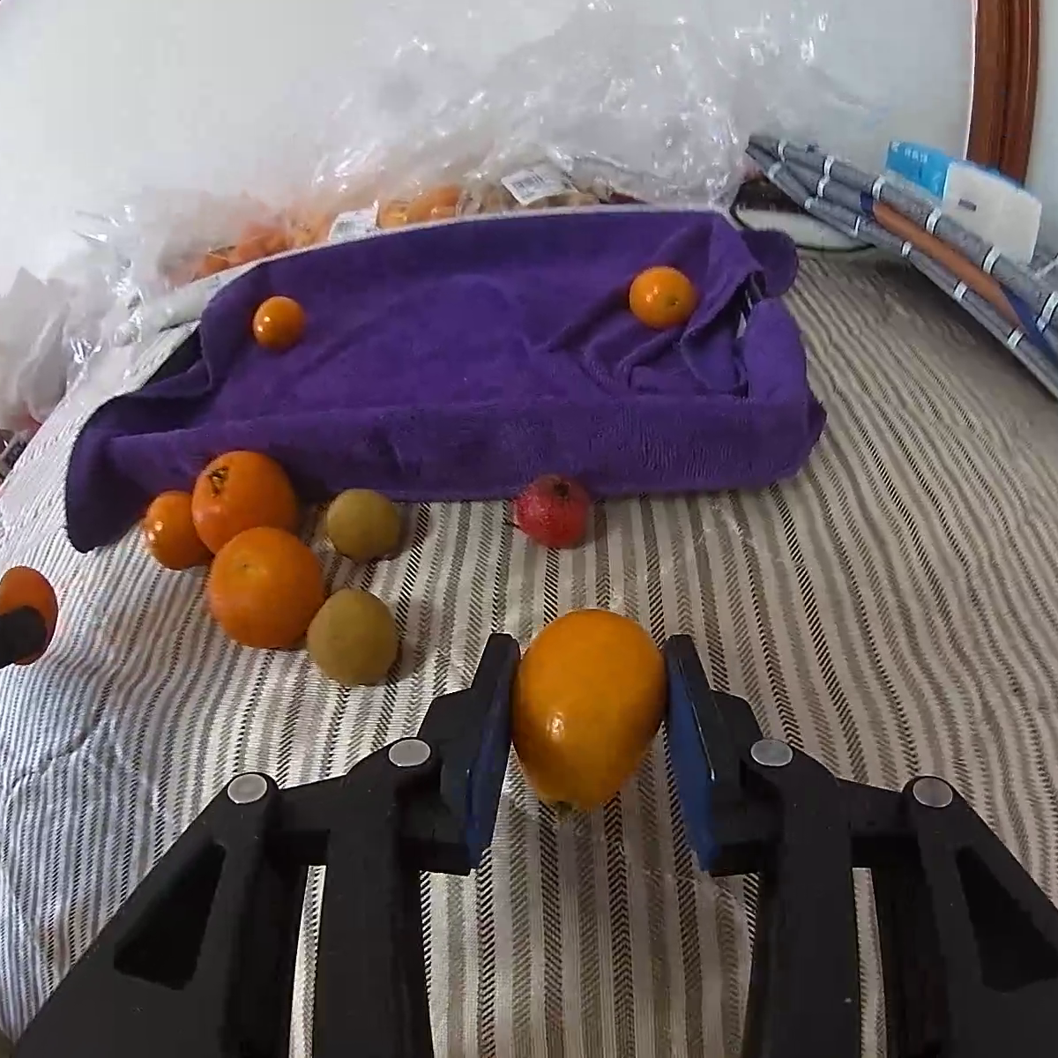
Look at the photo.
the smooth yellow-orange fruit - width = 1 inch.
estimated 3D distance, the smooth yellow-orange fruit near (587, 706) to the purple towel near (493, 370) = 7 inches.
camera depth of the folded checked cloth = 8 inches.
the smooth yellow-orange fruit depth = 4 inches.
